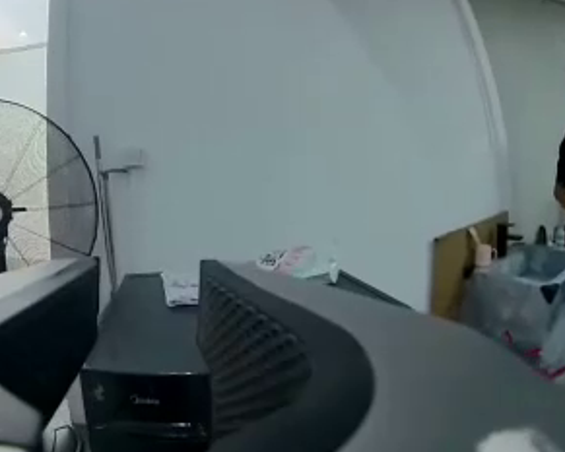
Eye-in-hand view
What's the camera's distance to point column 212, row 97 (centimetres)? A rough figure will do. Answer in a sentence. From the viewpoint of this photo, point column 212, row 97 is 110 cm away.
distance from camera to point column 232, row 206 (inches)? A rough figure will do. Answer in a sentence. The range from the camera to point column 232, row 206 is 47 in.
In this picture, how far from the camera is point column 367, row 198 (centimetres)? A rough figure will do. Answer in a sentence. Measured from the camera, point column 367, row 198 is 142 cm away.
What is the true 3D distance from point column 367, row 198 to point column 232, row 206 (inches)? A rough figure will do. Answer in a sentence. The 3D distance between point column 367, row 198 and point column 232, row 206 comes to 24 in.
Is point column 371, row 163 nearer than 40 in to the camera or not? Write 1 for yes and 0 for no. 0
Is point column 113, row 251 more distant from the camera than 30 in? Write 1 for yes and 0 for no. 1
